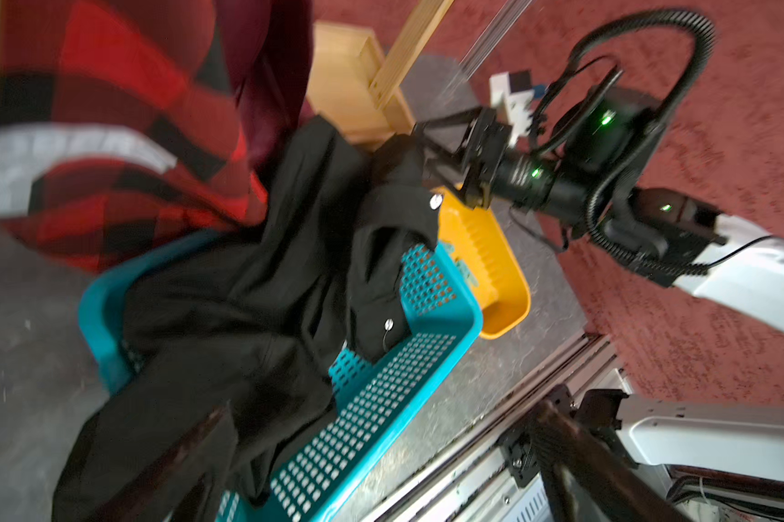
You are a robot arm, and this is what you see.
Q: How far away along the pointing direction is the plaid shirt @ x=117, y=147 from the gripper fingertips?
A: Approximately 0.121 m
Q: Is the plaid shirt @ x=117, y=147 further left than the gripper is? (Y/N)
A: Y
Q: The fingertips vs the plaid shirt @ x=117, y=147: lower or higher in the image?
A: Lower
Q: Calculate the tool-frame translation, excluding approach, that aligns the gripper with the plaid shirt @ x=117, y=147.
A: Left: 0.154 m, up: 0.056 m
